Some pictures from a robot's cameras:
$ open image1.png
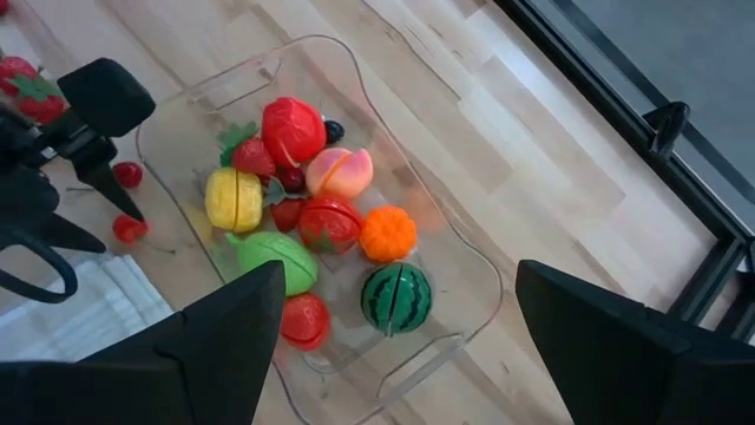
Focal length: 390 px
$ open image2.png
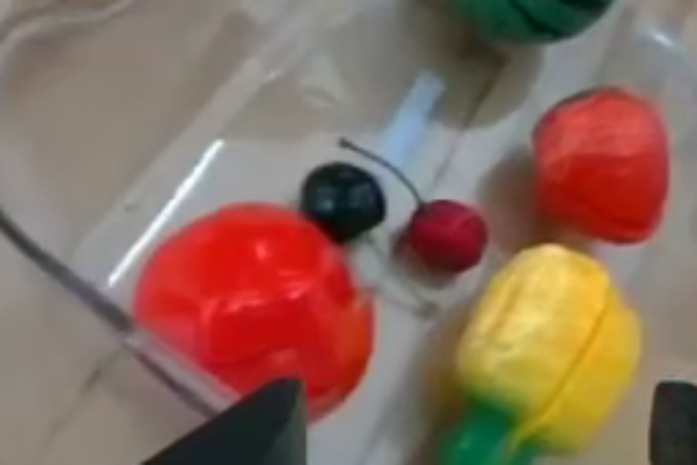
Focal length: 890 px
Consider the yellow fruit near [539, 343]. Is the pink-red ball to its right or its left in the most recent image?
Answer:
left
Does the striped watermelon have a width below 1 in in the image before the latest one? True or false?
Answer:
false
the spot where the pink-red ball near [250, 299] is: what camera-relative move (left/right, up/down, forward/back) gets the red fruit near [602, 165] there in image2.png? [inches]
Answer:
left: 3.7 in / down: 1.5 in / back: 2.7 in
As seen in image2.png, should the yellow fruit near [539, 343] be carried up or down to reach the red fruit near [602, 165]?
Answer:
up
